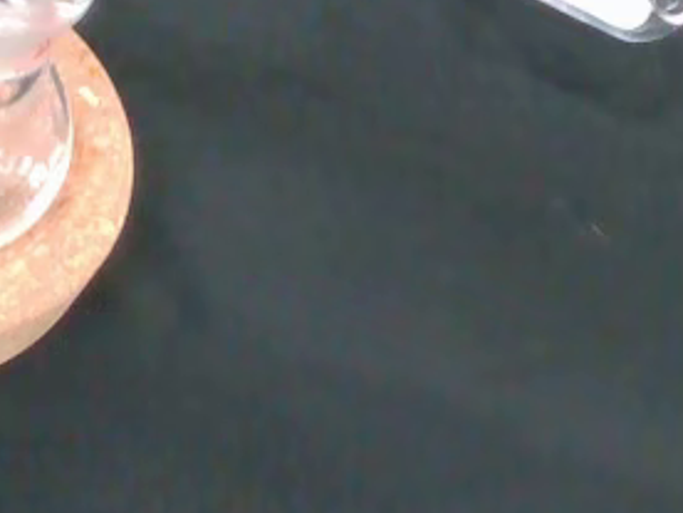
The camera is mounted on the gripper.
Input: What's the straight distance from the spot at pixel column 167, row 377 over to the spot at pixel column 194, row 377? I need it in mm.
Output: 6 mm
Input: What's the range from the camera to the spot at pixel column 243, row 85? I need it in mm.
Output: 352 mm
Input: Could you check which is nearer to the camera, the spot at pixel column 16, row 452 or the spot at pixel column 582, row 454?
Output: the spot at pixel column 16, row 452
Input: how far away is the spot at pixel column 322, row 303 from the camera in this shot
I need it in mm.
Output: 340 mm
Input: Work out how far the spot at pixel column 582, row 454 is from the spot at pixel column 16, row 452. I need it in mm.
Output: 133 mm
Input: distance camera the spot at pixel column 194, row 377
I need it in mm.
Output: 321 mm
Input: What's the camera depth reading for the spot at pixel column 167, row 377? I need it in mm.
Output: 318 mm
